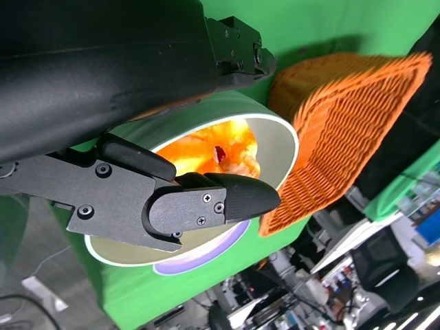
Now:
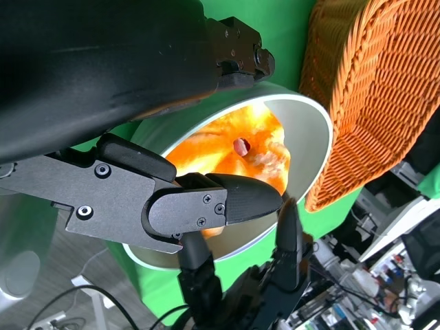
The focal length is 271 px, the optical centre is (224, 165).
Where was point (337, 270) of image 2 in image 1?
[292, 279]
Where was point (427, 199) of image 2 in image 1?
[371, 221]
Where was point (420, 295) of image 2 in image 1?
[363, 305]
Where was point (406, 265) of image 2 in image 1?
[354, 276]
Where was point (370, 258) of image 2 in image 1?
[323, 269]
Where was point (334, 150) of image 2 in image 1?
[288, 182]
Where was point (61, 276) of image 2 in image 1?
[11, 277]
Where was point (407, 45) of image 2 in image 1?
[349, 107]
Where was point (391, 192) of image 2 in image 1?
[344, 210]
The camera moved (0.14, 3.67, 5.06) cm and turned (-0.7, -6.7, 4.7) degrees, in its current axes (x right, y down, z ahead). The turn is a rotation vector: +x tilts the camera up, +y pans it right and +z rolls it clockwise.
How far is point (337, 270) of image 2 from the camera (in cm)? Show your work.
In image 1: (292, 279)
Lens distortion: small
Without the rotation = (292, 279) rotated by (0.7, 6.7, -4.7) degrees = (336, 272)
Disparity in y = 272 - 270 = 2 px, too small to triangulate
Estimated depth ≈ 248.6 cm
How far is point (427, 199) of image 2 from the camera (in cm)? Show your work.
In image 1: (371, 221)
Lens distortion: small
Without the rotation = (371, 221) rotated by (0.7, 6.7, -4.7) degrees = (419, 207)
Disparity in x = 419 - 427 = -8 px, too small to triangulate
Estimated depth ≈ 89.9 cm
